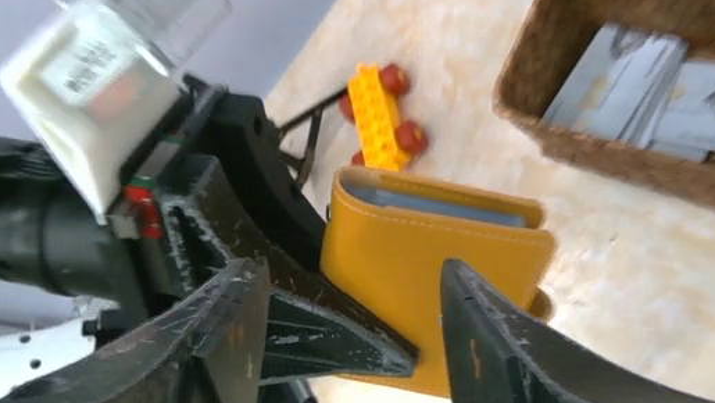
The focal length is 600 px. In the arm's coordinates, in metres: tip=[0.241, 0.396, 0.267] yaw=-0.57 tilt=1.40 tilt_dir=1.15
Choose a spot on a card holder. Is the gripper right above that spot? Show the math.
Card holder: pixel (407, 221)
Going straight down, the gripper lands at: (649, 392)
Error right in the image ≈ -0.009 m
Error up in the image ≈ 0.030 m
Image right, in the arm's axes = (cos(yaw), sin(yaw)) = (cos(-0.57), sin(-0.57)) = (0.842, -0.540)
Image up, in the arm's axes = (-sin(yaw), cos(yaw)) = (0.540, 0.842)
Move = error right × image right + error up × image up = -0.009 × (0.842, -0.540) + 0.030 × (0.540, 0.842) = (0.009, 0.030) m
Goal = tip + move = (0.241, 0.396) + (0.009, 0.030) = (0.250, 0.426) m
Length of the move = √(0.009² + 0.030²) = 0.031 m
Lined up (within 0.02 m)? 0.031 ≥ 0.02, so no
